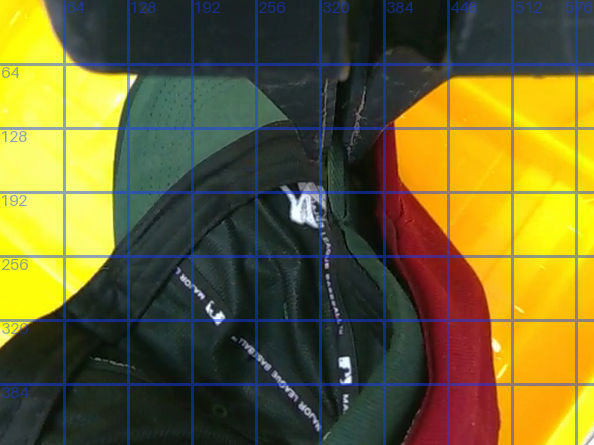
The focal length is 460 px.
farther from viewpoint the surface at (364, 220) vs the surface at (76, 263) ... The surface at (76, 263)
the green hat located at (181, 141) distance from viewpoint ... 24.9 centimetres
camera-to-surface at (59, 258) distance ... 26.5 centimetres
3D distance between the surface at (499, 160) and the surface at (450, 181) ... 2.7 centimetres
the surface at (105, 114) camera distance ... 26.6 centimetres
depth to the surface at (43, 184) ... 26.9 centimetres
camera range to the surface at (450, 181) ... 23.8 centimetres
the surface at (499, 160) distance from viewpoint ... 23.6 centimetres
